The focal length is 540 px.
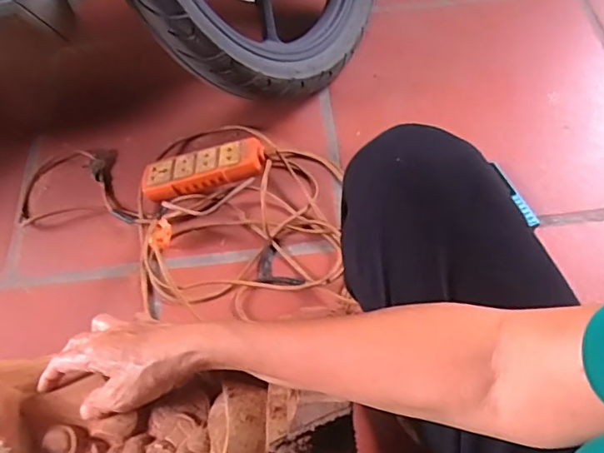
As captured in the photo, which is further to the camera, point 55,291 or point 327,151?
point 327,151

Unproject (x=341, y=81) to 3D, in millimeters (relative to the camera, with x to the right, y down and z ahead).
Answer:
(68, -253, 940)

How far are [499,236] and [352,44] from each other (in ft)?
2.07

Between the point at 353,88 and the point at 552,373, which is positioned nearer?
the point at 552,373

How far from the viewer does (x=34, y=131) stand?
3.460 ft

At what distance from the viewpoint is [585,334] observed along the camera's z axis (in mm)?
282

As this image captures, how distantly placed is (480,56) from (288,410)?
79.1cm

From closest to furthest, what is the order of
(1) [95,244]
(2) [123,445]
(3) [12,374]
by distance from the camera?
(2) [123,445]
(3) [12,374]
(1) [95,244]

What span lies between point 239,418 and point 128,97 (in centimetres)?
86.3

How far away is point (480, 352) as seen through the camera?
330 millimetres

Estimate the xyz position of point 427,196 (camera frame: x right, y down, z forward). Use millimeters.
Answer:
(91, -22, 389)

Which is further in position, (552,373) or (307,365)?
(307,365)

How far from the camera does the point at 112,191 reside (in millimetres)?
880

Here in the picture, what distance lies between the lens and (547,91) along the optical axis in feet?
3.01

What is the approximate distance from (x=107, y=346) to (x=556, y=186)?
700mm

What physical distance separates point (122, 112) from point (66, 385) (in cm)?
76.7

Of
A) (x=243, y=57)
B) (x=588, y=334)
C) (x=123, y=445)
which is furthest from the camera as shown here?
(x=243, y=57)

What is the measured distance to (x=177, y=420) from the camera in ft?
1.42

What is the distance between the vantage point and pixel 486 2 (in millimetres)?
1061

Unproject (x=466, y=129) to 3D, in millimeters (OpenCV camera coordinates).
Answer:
(271, -159, 886)

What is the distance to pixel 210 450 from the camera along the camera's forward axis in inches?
16.09

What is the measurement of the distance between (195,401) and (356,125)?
59.5 cm

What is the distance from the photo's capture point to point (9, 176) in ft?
3.45
